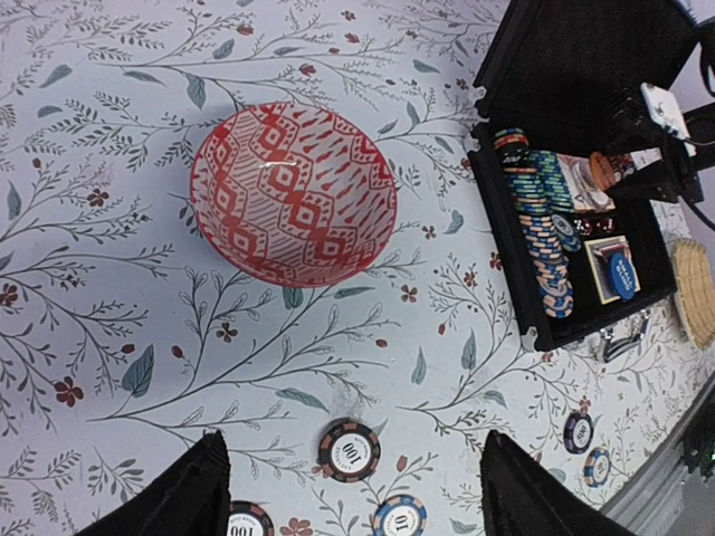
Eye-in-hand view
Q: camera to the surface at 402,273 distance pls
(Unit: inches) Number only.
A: 10.8
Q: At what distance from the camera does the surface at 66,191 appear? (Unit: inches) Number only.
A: 8.1
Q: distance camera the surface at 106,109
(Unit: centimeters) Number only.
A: 23.1
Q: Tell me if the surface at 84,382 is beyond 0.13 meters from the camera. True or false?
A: True.
